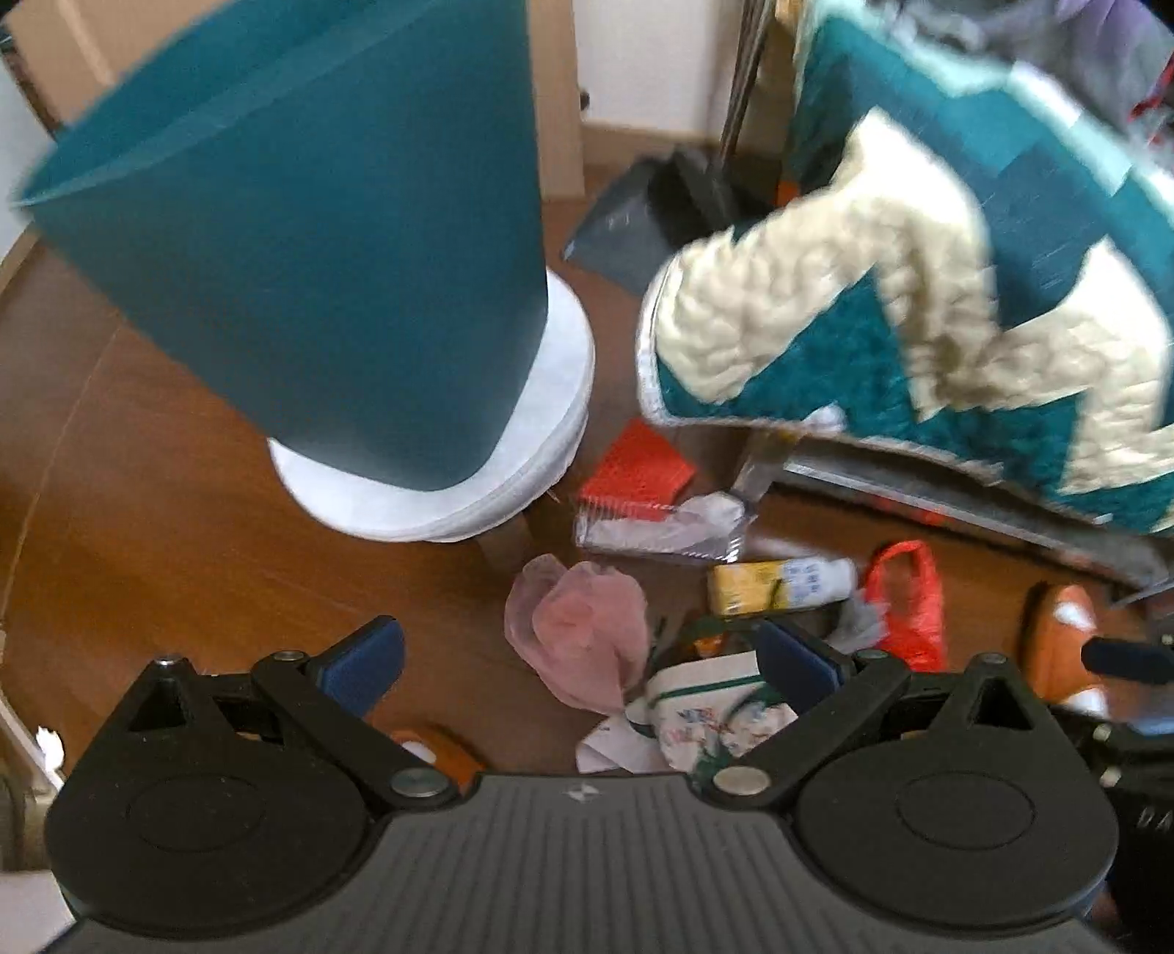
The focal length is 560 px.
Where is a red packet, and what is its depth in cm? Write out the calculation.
Location: (639, 467)
Edges: (612, 512), (669, 441)
Apparent size = √((669 − 612)² + (512 − 441)²) = 91 px
Actual size ≈ 9.9 cm
Distance = focal length × actual size / apparent size = 560 × 9.9 / 91 = 60.9 cm
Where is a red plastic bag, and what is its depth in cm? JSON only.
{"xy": [907, 602], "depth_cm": 50.6}
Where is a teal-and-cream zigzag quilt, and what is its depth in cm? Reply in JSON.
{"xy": [918, 294], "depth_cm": 23.5}
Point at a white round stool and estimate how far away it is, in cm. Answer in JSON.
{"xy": [491, 498], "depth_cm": 41.4}
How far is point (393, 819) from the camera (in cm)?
5.3
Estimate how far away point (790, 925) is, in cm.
3.7
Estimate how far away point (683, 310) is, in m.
0.296
